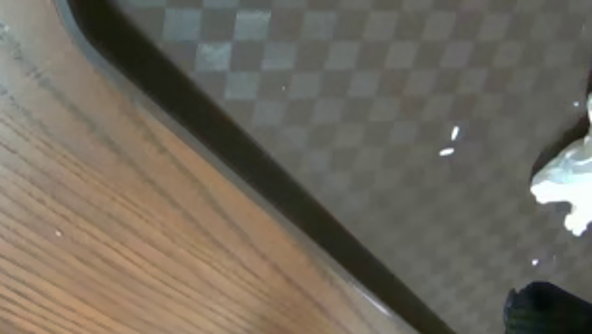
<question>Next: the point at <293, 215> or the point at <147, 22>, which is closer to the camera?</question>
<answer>the point at <147, 22></answer>
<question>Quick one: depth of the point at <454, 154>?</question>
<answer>29.3 cm</answer>
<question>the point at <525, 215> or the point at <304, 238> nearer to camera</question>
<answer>the point at <304, 238></answer>
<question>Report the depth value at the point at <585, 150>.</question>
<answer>31.2 cm</answer>
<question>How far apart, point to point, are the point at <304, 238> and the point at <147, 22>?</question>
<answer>12.6 cm</answer>
